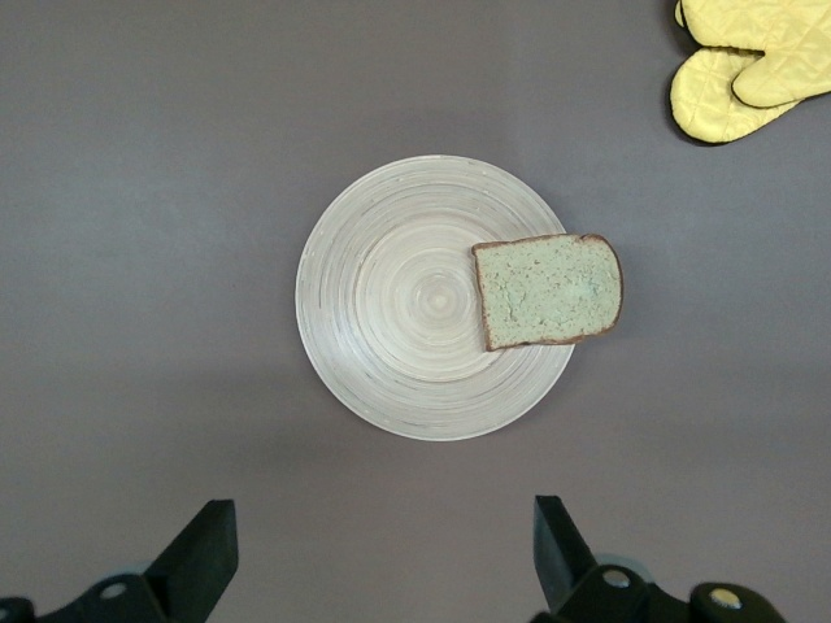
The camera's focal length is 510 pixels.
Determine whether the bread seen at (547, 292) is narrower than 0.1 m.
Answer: No.
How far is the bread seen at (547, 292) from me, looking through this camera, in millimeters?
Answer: 508 mm or so.
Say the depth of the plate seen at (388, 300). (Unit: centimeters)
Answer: About 55.9 cm.
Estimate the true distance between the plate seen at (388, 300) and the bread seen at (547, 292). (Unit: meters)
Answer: approx 0.171 m
